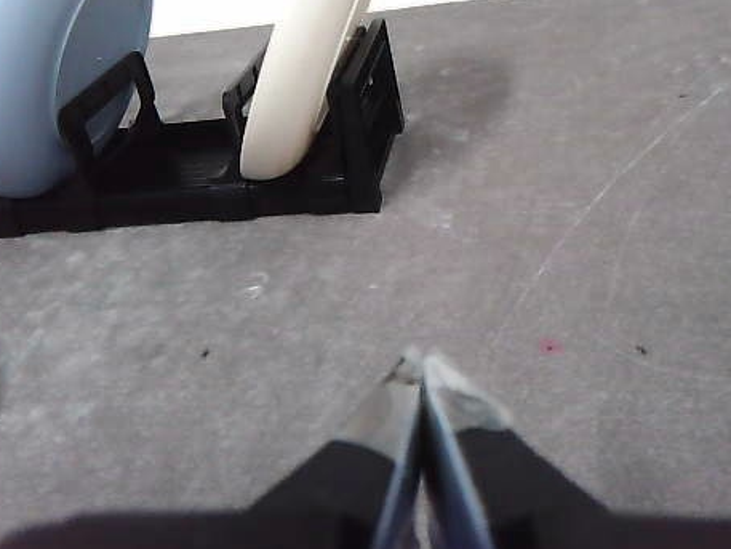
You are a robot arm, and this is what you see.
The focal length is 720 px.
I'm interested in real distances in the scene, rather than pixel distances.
Input: The spot at <728, 87> to the spot at <154, 506>, how far? Reply in plain English.
Output: The actual distance between the spot at <728, 87> and the spot at <154, 506> is close to 42.0 centimetres.
Input: Any idea how far the spot at <493, 13> is from the spot at <197, 415>? Reply in plain English.
Output: The estimated distance from the spot at <197, 415> to the spot at <493, 13> is 50.9 centimetres.
Input: Verify: the spot at <623, 477> has smaller depth from the camera than the spot at <495, 216>. Return a boolean.
Output: True
Input: What is the distance between the camera and the spot at <728, 87>? Reply in plain English.
Output: The distance between the camera and the spot at <728, 87> comes out to 45.8 centimetres.
Input: what is the distance from camera to the spot at <493, 13> minus the distance to the spot at <154, 506>
Reply in plain English.
Output: How much farther the spot at <493, 13> is than the spot at <154, 506> from the camera: 39.1 centimetres.
Input: Need the closer of the spot at <203, 287> and the spot at <197, 415> to the camera. Reply in plain English.
Output: Comparing the spot at <203, 287> and the spot at <197, 415>, the smaller distance from the camera belongs to the spot at <197, 415>.
